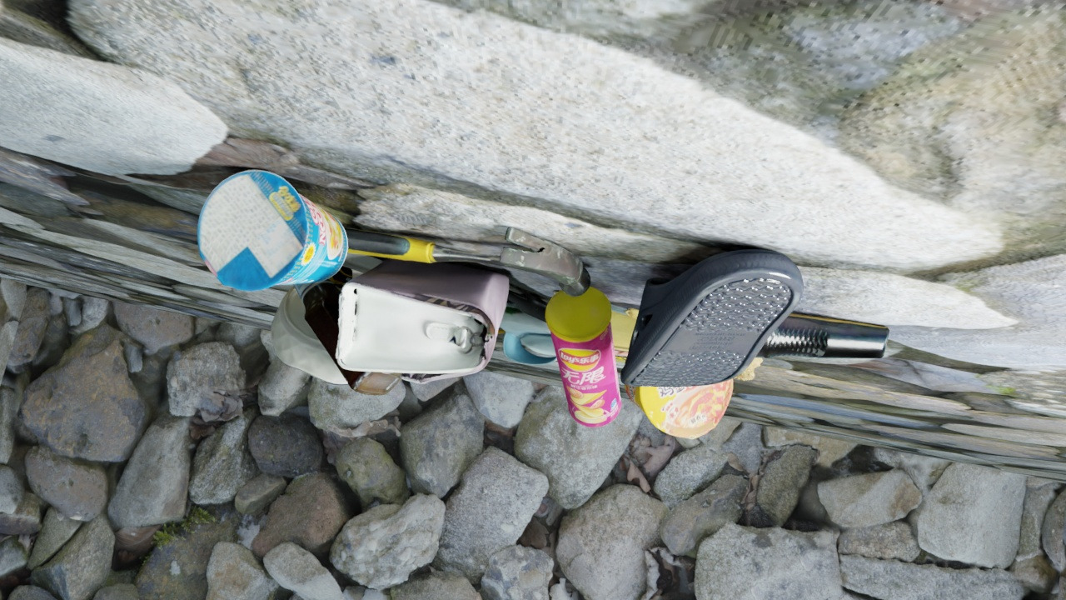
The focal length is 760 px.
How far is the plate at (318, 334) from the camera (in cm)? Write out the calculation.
Edges: (319, 282), (371, 395)
Physical size parallel to the image plane ≈ 15.3 cm
Size in pixels = √((371 − 319)² + (395 − 282)²) = 124 px
Distance from the camera = focal length × physical size ÷ size in pixels = 760 × 15.3 ÷ 124 = 93.8 cm
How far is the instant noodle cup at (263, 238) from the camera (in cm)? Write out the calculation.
Edges: (197, 230), (346, 230)
Physical size parallel to the image plane ≈ 13.0 cm
Size in pixels = 346 − 197 = 149 px
Distance from the camera = focal length × physical size ÷ size in pixels = 760 × 13.0 ÷ 149 = 66.3 cm
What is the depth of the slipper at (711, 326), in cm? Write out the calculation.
Edges: (641, 300), (801, 298)
Physical size parallel to the image plane ≈ 14.2 cm
Size in pixels = √((801 − 641)² + (300 − 298)²) = 160 px
Distance from the camera = focal length × physical size ÷ size in pixels = 760 × 14.2 ÷ 160 = 67.5 cm
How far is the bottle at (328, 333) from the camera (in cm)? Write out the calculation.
Edges: (318, 283), (375, 394)
Physical size parallel to the image plane ≈ 13.7 cm
Size in pixels = √((375 − 318)² + (394 − 283)²) = 125 px
Distance from the camera = focal length × physical size ÷ size in pixels = 760 × 13.7 ÷ 125 = 83.3 cm
